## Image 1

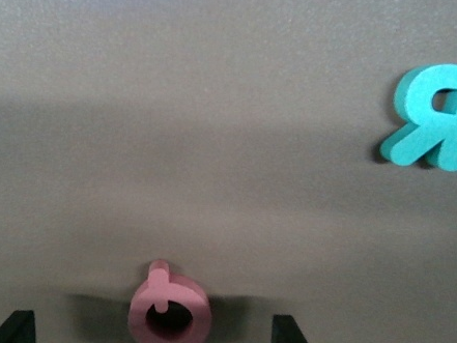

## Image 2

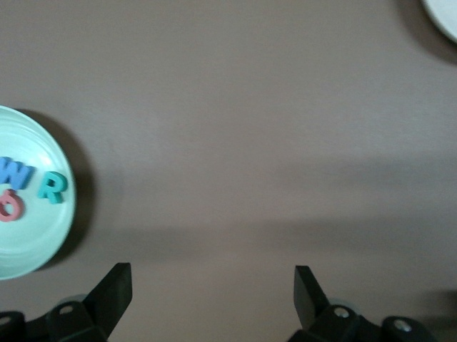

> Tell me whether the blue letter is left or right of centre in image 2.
left
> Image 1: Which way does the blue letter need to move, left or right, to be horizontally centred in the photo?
left
